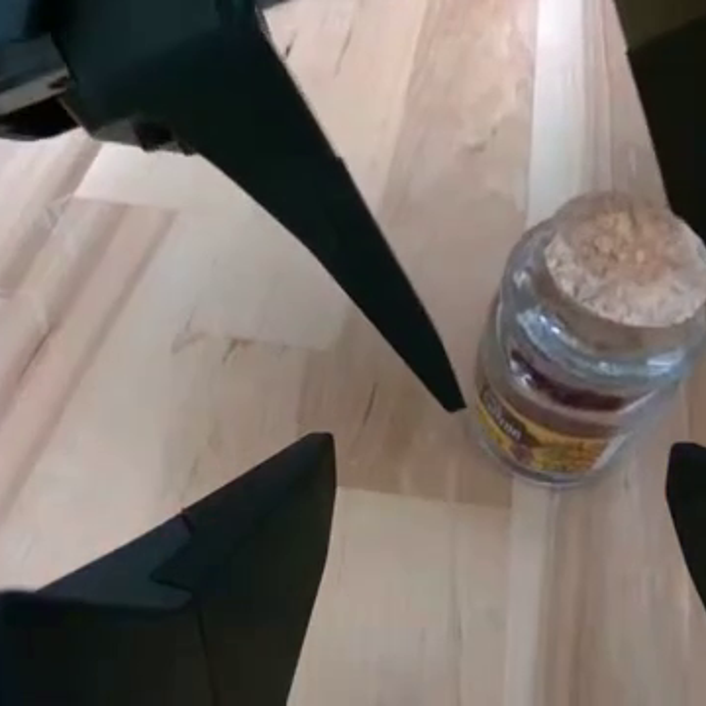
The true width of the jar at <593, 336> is 37 mm.
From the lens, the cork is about 109 mm away.
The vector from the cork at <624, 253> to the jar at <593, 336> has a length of 16 mm.
